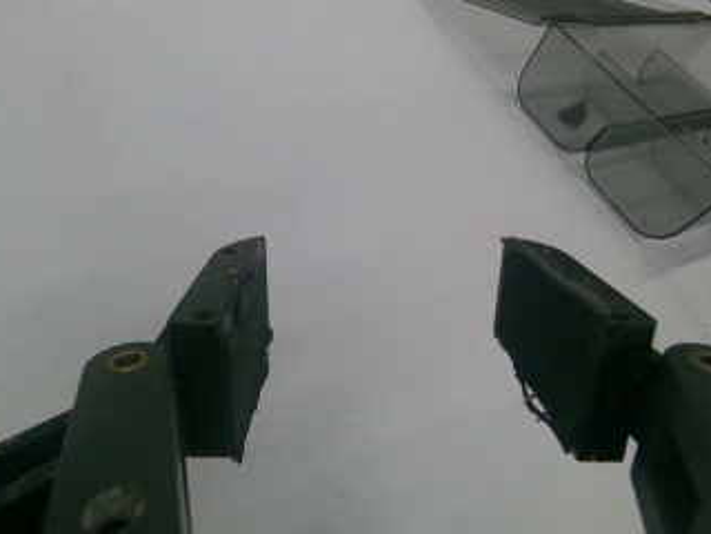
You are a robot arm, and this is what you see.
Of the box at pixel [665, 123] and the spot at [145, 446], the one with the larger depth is the box at pixel [665, 123].
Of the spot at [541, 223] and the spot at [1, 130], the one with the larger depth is the spot at [541, 223].
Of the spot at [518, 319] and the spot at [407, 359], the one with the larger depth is the spot at [407, 359].
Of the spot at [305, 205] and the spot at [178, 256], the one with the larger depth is the spot at [305, 205].
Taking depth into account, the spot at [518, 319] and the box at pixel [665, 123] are 0.18 m apart.
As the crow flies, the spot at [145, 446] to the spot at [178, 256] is 0.12 m.
